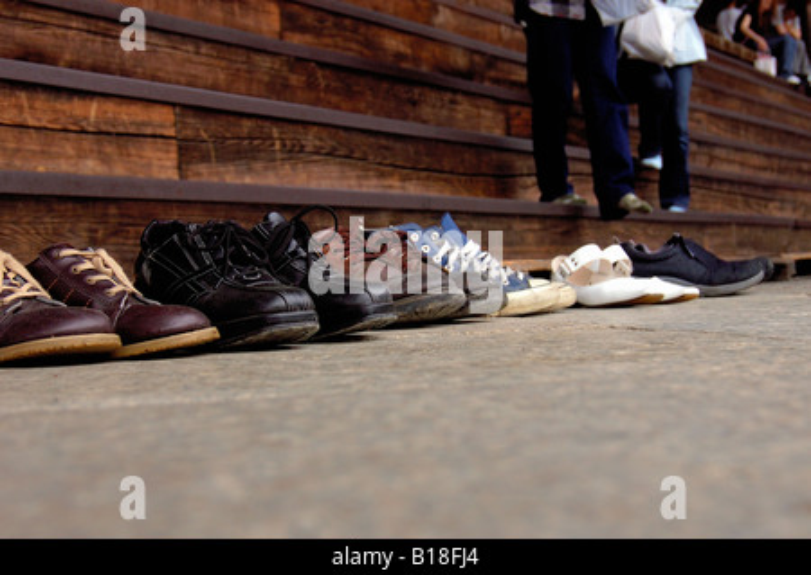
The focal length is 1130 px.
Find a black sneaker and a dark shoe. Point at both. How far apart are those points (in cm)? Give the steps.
Black sneaker: pixel (222, 282), depth ≈ 149.2 cm
Dark shoe: pixel (119, 301), depth ≈ 144.2 cm
Gap across the image ≈ 12.6 cm
Depth gap = 149.2 - 144.2 = 5.0 cm
Straight-line distance = √(gap across the image² + depth gap²) = √(12.6² + 5.0²) = 13.6 cm
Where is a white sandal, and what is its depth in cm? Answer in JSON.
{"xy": [601, 280], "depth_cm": 207.9}
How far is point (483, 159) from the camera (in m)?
2.572
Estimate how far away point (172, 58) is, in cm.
203.2
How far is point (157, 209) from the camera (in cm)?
191.8
